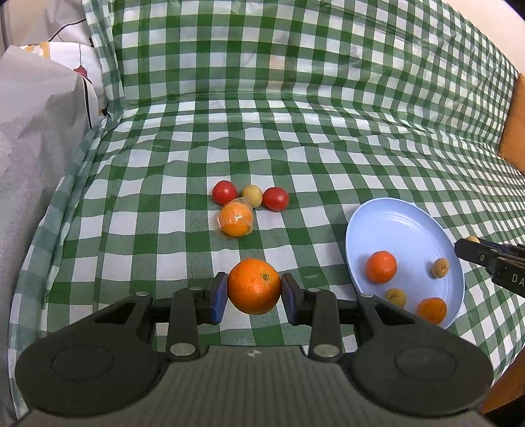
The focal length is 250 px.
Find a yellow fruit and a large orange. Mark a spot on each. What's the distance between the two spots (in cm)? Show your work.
Yellow fruit: at (252, 193), depth: about 30.6 cm
Large orange: at (236, 217), depth: about 26.2 cm
Offset across the image: about 3.4 cm
Depth offset = 30.6 - 26.2 = 4.4 cm
Total distance = sqrt(offset across the image^2 + depth offset^2) = sqrt(3.4^2 + 4.4^2) = 5.6 cm
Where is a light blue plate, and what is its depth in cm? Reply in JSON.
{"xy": [394, 226], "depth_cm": 31.1}
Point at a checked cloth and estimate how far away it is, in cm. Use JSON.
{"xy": [341, 104], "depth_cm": 51.8}
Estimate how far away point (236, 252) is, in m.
0.27
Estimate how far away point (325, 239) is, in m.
0.30
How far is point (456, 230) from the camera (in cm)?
33.6
